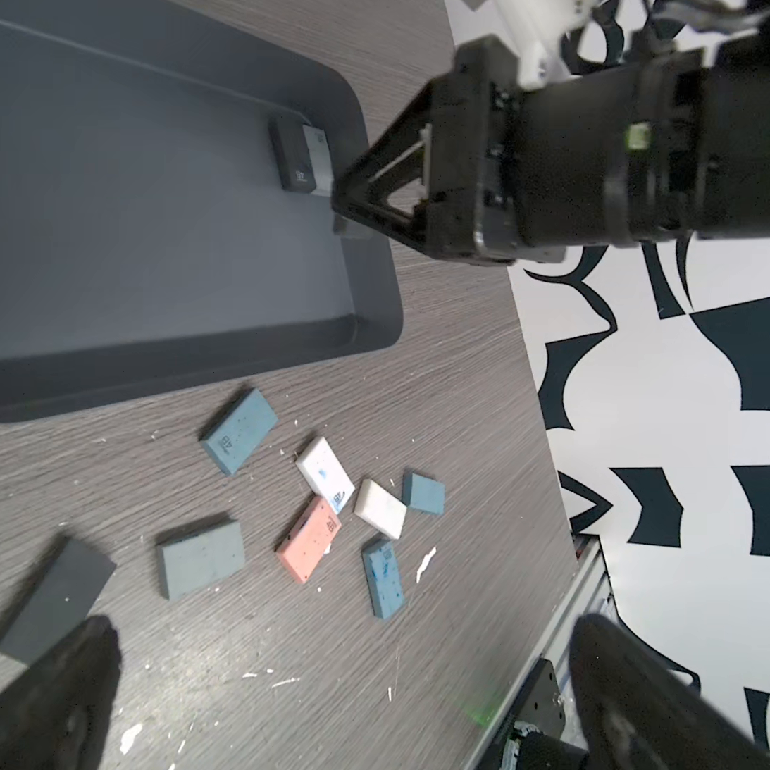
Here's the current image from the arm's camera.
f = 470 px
Q1. Looking at the gripper, is the white eraser at (316, 462) off to its left or its right? Tell me briefly.
A1. The white eraser at (316, 462)? left.

Q2. my fingertips and the blue eraser at (232, 442), less than 2.9 inches apart? (Y/N)
A2. N

Q3. Tell me the along-axis distance from the gripper's tips to the white eraser at (316, 462). (Unit: inches) Tell me briefly.
A3. Approx. 7.7 inches.

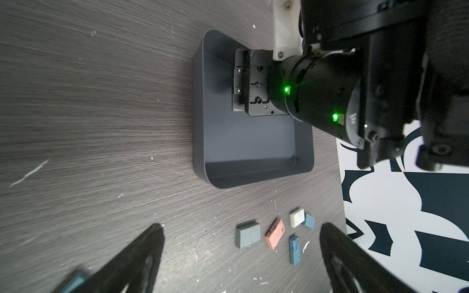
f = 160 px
Q4. Looking at the gripper, is the pink eraser at (277, 229) off to its left or its right? Tell me briefly.
A4. The pink eraser at (277, 229)? right.

Q5. my fingertips and the blue eraser at (295, 257), less than 20 inches apart? (Y/N)
A5. Y

Q6. Tell me the along-axis distance from the gripper's tips to the pink eraser at (277, 229). (Unit: inches) Tell me briefly.
A6. Approx. 5.5 inches.

